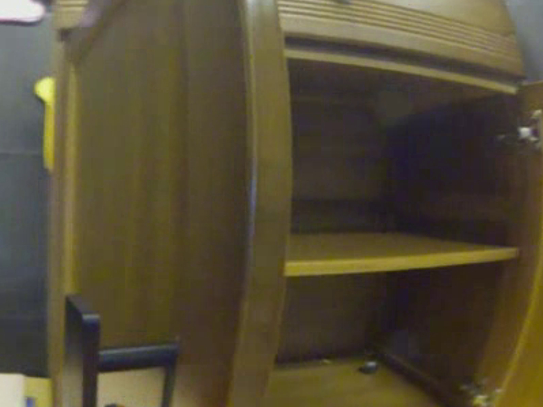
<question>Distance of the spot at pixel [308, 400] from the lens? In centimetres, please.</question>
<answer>It's about 66.7 centimetres away.</answer>
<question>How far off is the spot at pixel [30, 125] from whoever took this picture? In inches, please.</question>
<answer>The depth is 34.5 inches.</answer>
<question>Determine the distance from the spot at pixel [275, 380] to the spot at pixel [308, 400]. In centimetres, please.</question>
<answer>Close to 10.2 centimetres.</answer>
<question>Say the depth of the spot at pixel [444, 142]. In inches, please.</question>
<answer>I'd say 27.9 inches.</answer>
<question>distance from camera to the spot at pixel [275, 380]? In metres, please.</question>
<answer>Maybe 0.750 metres.</answer>
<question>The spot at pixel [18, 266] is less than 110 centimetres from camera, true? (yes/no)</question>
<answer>yes</answer>
